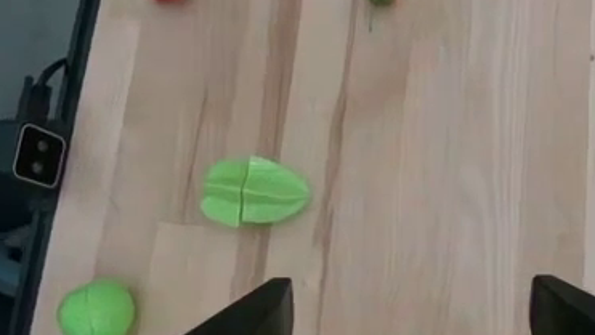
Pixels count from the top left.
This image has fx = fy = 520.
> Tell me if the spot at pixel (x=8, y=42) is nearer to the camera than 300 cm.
Yes.
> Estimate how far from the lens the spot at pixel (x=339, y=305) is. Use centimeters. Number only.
38
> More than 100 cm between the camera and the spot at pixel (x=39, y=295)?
No.
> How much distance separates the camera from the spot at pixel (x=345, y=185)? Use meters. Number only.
0.40
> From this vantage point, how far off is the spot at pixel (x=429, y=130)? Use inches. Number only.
16
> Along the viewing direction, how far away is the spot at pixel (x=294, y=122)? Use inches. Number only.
17
